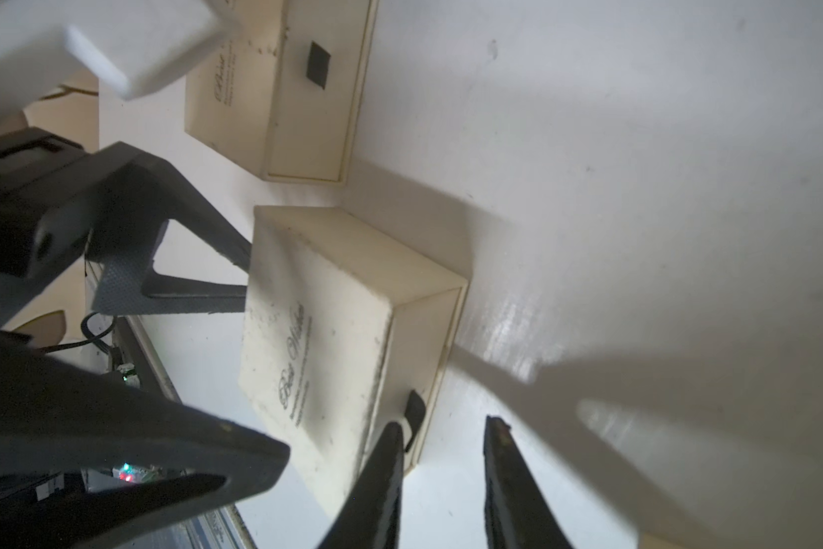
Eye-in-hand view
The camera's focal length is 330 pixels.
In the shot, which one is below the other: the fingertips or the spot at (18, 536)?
The spot at (18, 536).

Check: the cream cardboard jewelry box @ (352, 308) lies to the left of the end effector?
Yes.

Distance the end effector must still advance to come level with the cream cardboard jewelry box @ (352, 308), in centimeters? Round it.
2 centimeters.

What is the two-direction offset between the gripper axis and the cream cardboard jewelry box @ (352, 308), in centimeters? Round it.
Left: 2 centimeters / up: 3 centimeters.

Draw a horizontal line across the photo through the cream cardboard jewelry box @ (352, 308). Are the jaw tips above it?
No.

